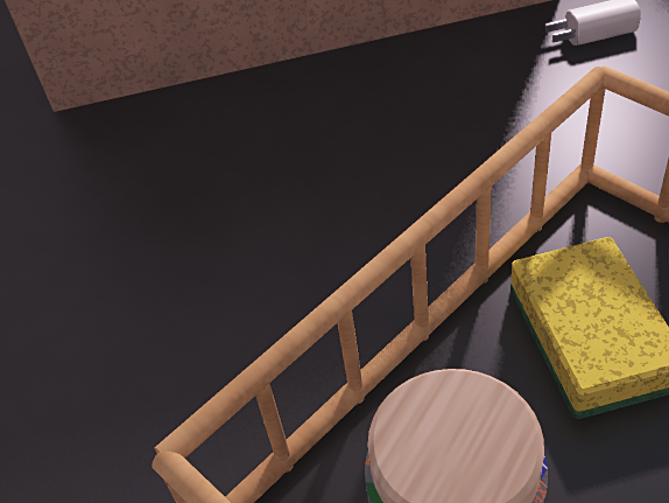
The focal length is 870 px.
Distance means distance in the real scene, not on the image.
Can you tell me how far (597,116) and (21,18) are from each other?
365mm

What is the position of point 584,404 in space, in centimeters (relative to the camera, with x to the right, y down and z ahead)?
(11.6, 7.1, 40.2)

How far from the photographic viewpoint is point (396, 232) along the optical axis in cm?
50.5

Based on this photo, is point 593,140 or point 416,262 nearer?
point 416,262

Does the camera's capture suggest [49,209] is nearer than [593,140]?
No

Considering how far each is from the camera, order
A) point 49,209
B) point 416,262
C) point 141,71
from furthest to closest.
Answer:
point 141,71, point 49,209, point 416,262

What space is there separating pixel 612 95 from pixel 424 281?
0.768ft

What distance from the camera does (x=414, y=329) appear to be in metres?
0.442

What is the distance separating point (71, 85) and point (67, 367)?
0.229 meters

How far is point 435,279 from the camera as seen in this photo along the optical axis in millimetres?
479

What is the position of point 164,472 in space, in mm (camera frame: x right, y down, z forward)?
(-64, 83, 327)

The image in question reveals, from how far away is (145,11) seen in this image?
578 mm

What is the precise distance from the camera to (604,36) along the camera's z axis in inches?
23.61

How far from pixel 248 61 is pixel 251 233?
166 millimetres

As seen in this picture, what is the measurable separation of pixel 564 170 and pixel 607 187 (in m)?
0.033

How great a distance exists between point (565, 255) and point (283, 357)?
0.174 meters

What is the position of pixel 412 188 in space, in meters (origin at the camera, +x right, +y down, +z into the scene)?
(0.047, -0.038, 0.529)

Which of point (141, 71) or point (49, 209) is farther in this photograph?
point (141, 71)

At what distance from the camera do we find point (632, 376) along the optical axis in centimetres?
39.7

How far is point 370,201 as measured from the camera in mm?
525

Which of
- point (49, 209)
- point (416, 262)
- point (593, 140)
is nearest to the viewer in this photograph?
point (416, 262)

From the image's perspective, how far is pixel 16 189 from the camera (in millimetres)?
566

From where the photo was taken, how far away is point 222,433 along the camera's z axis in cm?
42.8
